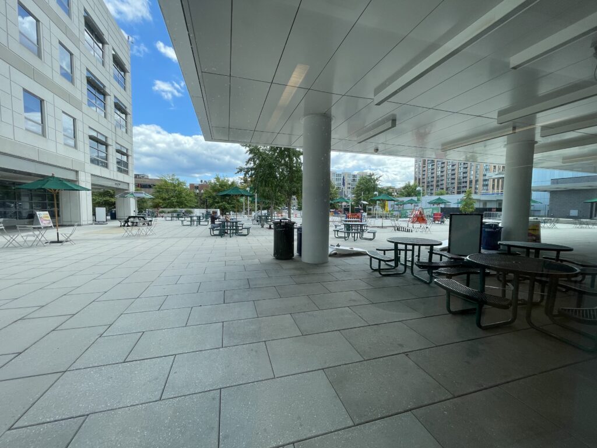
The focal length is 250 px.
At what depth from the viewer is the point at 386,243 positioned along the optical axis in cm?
1087

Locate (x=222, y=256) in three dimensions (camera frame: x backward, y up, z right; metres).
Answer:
(-7.62, -1.00, -2.31)

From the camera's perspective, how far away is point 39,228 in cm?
1503

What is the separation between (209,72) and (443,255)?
5886 mm

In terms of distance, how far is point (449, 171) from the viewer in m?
15.1

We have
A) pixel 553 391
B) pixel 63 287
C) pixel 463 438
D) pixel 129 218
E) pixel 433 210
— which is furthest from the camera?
pixel 433 210

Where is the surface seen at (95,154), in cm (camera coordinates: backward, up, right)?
(-2059, 566, -1659)

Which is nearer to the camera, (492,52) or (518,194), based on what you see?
(492,52)

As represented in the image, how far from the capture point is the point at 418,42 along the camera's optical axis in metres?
3.63

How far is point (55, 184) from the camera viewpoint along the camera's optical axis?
9.70m

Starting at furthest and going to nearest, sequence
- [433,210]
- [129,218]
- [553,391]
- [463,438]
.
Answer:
[433,210], [129,218], [553,391], [463,438]

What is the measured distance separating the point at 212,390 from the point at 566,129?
983 cm

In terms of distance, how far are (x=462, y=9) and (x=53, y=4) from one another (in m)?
23.6

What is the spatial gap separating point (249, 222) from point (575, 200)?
20.7m

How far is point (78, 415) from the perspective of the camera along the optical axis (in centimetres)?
182

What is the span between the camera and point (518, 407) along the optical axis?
6.27 feet

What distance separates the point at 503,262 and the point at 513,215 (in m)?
7.12

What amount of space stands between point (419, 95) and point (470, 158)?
26.8 ft

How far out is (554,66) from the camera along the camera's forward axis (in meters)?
4.07

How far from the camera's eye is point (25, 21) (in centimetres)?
1362

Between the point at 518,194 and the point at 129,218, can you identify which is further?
the point at 129,218

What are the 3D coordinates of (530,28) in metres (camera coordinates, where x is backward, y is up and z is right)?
(-3.25, 2.53, 3.00)

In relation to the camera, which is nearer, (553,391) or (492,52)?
(553,391)
